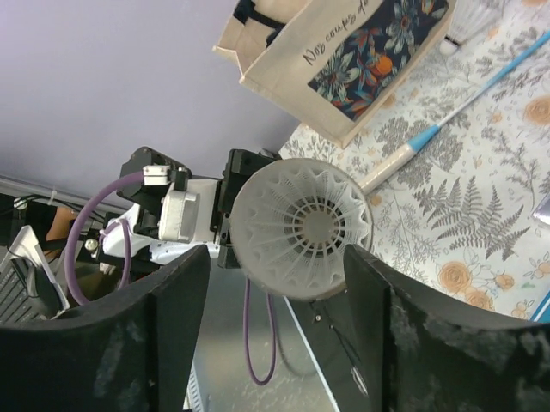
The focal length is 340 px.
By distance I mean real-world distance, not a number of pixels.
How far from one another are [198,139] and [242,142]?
10.8 centimetres

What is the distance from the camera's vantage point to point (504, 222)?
0.417 metres

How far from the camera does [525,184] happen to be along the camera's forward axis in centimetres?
41.1

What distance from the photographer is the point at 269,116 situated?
0.793 meters

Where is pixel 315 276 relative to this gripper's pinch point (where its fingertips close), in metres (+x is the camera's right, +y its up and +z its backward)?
(0.019, -0.012, -0.010)

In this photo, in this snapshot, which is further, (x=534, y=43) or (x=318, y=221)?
(x=534, y=43)

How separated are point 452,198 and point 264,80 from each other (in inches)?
12.59

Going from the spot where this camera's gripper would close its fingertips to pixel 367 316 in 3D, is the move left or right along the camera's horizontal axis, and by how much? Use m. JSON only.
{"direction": "right", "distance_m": 0.032}

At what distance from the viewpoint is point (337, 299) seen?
0.561 meters

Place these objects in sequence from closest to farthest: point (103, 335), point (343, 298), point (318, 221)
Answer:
point (103, 335), point (318, 221), point (343, 298)

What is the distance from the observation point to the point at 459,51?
523 mm

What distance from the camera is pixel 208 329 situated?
809mm

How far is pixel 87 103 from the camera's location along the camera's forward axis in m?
0.621

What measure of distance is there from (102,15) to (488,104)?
61.1 cm

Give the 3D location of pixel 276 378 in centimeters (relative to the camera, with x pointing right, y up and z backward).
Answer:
(-0.4, -31.1, -61.4)

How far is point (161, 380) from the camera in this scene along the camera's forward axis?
0.091 meters

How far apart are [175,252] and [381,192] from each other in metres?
0.367

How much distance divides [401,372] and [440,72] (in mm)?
574

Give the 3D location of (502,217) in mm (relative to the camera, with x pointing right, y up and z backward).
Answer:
(282, -10, -419)

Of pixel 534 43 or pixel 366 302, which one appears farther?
pixel 534 43

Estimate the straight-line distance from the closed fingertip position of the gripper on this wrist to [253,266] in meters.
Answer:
0.015

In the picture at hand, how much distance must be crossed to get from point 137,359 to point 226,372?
722mm

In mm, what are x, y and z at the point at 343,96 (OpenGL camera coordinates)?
(110, 192, -570)

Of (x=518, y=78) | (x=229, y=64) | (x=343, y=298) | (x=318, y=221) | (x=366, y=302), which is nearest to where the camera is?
(x=366, y=302)

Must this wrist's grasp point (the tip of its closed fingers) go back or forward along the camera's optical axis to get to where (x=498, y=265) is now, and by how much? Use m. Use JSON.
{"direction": "forward", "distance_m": 0.260}

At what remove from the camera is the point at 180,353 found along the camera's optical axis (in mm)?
107

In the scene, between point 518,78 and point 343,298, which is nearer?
point 518,78
